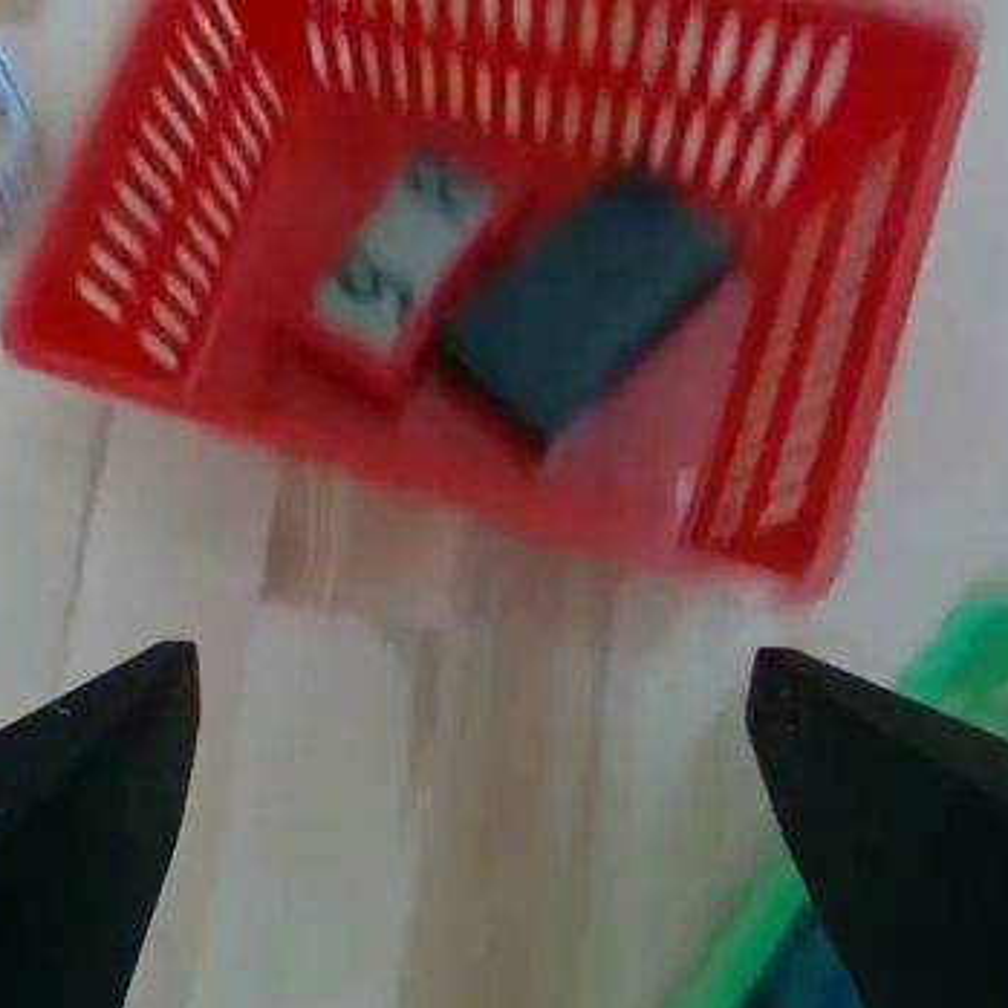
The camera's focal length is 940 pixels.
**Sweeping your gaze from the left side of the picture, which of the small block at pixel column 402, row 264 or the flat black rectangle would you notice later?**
The flat black rectangle.

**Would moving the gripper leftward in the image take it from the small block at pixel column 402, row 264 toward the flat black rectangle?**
No.

